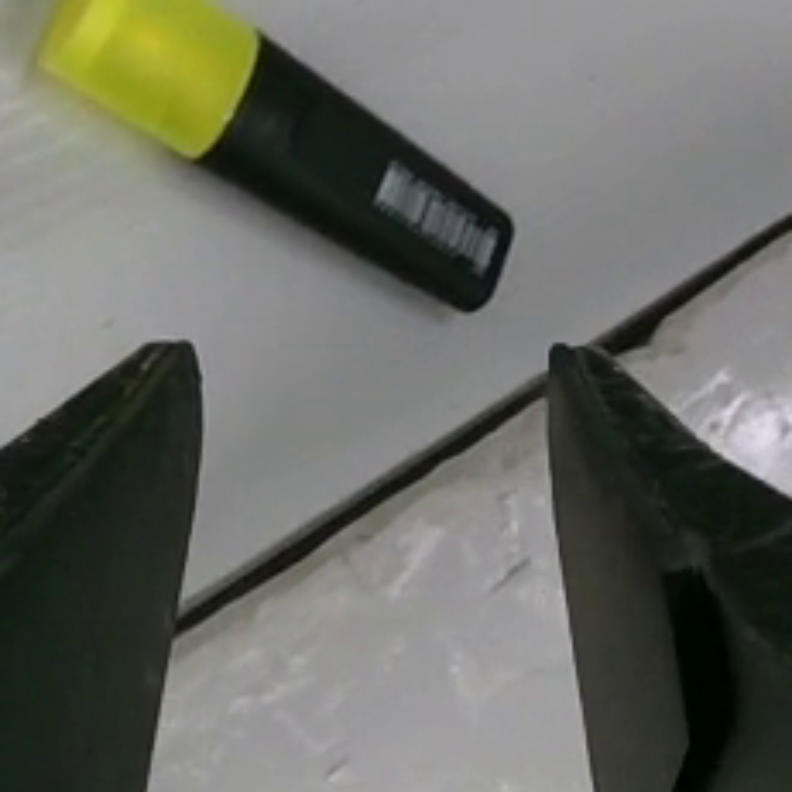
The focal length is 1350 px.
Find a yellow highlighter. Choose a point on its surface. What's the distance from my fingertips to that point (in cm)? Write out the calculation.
Where the fingertips would meet: pixel (364, 371), depth ≈ 14.9 cm
Yellow highlighter: pixel (169, 60), depth ≈ 23.3 cm
Ahead = object depth - fingertip depth = 23.3 - 14.9 = 8.4 cm
Right of the fingertips ≈ -3.7 cm
Down from the fingertips ≈ -4.5 cm
Distance = sqrt(ahead^2 + right^2 + down^2) = sqrt(8.4^2 + (-3.7)^2 + (-4.5)^2) = 10.2 cm
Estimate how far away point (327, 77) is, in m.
0.27
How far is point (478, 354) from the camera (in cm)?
29.1
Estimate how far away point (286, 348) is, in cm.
26.1
